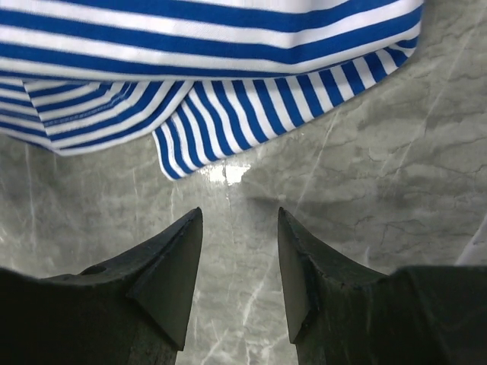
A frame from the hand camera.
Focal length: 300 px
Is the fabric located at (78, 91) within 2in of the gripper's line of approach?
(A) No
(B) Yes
(A) No
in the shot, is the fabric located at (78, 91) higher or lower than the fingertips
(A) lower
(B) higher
(B) higher
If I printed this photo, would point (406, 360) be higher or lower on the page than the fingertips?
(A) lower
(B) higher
(A) lower
